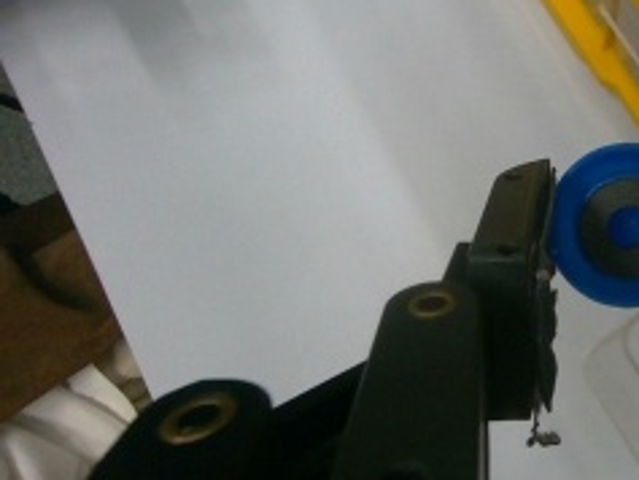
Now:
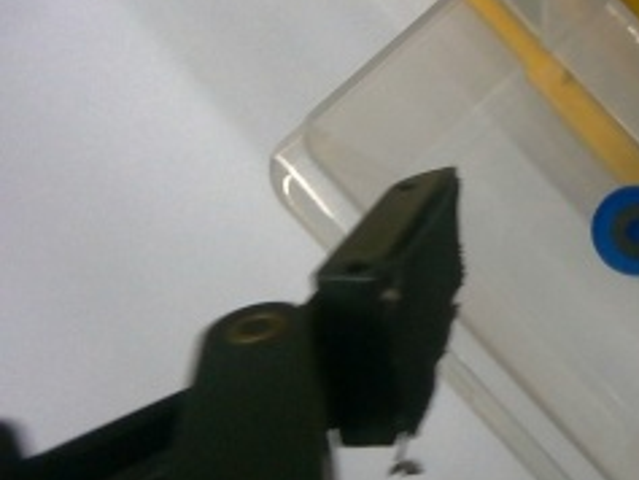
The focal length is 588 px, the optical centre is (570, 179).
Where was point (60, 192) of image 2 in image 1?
[264, 237]
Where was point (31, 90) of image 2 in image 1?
[260, 145]
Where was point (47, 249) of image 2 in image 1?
[244, 285]
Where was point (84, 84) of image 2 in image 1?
[302, 148]
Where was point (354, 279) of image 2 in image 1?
on the gripper
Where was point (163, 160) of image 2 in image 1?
[352, 225]
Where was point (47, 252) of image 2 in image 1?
[244, 287]
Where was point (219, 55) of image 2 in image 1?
[417, 141]
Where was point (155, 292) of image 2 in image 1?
[323, 342]
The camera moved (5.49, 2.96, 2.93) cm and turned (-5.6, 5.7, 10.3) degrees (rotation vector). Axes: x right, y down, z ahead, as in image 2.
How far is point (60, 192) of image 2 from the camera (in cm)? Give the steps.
In image 1: (264, 237)
Lens distortion: small
Without the rotation = (264, 237) rotated by (5.6, -5.7, -10.3) degrees = (200, 243)
Parallax in x = 200 − 60 = 140 px
Pixels from centre = 200 − 570 = -370 px
Depth = (focal length × move right − pixels from centre × move ahead) / parallax = (588 × 5.49 − (-370) × 2.93) / 140 = (3228.12 − (-1084.1)) / 140 = 4312.22 / 140 = 30.8 cm
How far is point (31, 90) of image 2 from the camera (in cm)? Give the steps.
In image 1: (260, 145)
Lens distortion: small
Without the rotation = (260, 145) rotated by (5.6, -5.7, -10.3) degrees = (172, 149)
Parallax in x = 172 − 31 = 141 px
Pixels from centre = 172 − 570 = -398 px
Depth = (focal length × move right − pixels from centre × move ahead) / parallax = (588 × 5.49 − (-398) × 2.93) / 141 = (3228.12 − (-1166.14)) / 141 = 4394.26 / 141 = 31.2 cm
